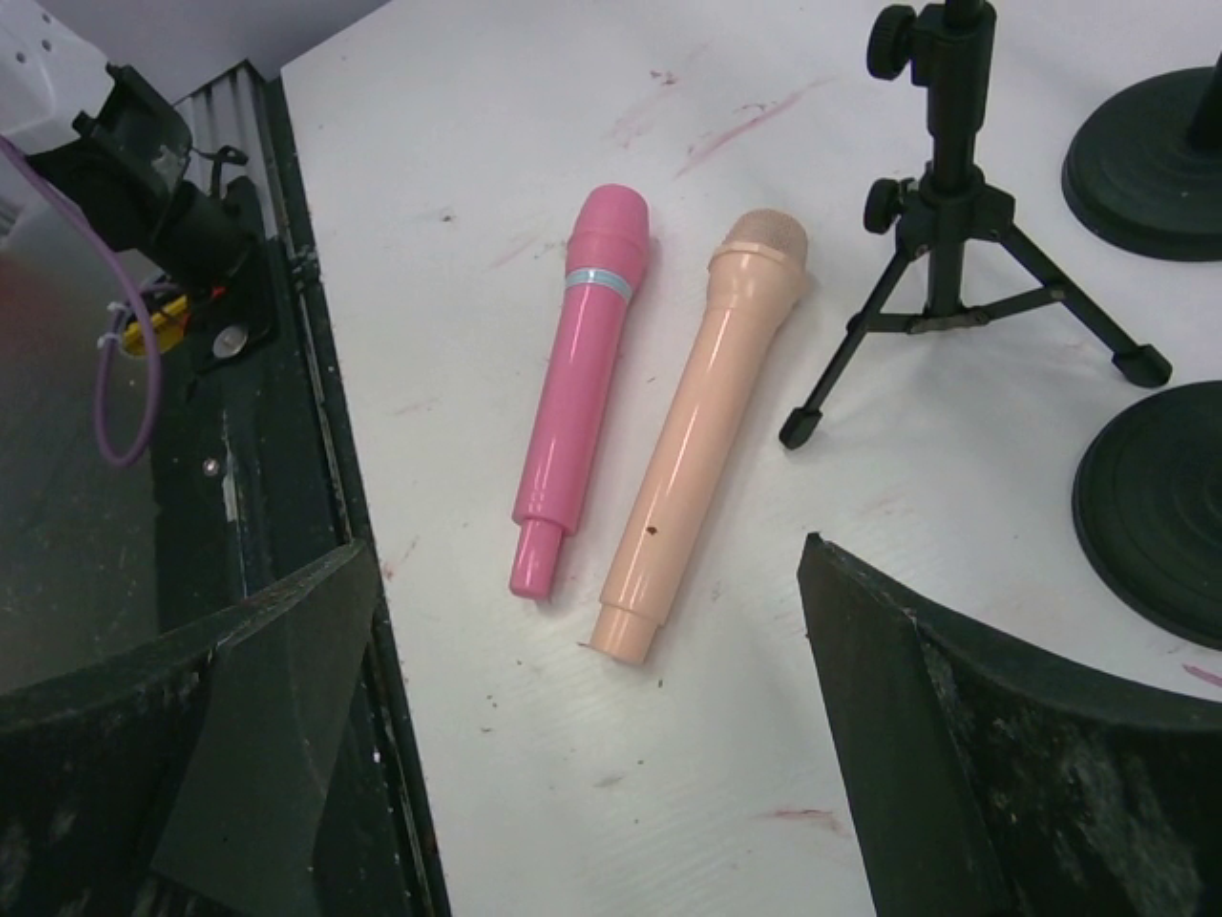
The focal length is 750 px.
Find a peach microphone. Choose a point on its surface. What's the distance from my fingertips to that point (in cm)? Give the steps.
Where the fingertips would meet: pixel (585, 562), depth ~ 14.9 cm
Peach microphone: pixel (757, 268), depth ~ 36.2 cm
Ahead = object depth - fingertip depth = 36.2 - 14.9 = 21.3 cm
Right of the fingertips ~ 7.4 cm
Down from the fingertips ~ -11.3 cm
Straight-line distance = sqrt(ahead**2 + right**2 + down**2) = sqrt(21.3**2 + 7.4**2 + (-11.3)**2) = 25.2 cm
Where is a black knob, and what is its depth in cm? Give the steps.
Pixel: (884, 201)
Edge pixels: (877, 234), (888, 180)
Span in pixels = sqrt((888 - 877)**2 + (234 - 180)**2) = 55 px
Physical span ~ 2.1 cm
Depth = focal length * physical span / span in pixels = 750 * 2.1 / 55 = 28.6 cm
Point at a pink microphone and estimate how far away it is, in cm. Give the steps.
Pixel: (608, 247)
Edge pixels: (544, 386), (606, 398)
Span in pixels = sqrt((606 - 544)**2 + (398 - 386)**2) = 63 px
Physical span ~ 3.2 cm
Depth = focal length * physical span / span in pixels = 750 * 3.2 / 63 = 38.1 cm
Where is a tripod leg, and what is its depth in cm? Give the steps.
Pixel: (804, 419)
Edge pixels: (787, 445), (906, 261)
Span in pixels = sqrt((906 - 787)**2 + (445 - 261)**2) = 219 px
Physical span ~ 9.6 cm
Depth = focal length * physical span / span in pixels = 750 * 9.6 / 219 = 32.9 cm
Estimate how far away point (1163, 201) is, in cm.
33.9
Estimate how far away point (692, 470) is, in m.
0.340
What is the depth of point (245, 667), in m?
0.099
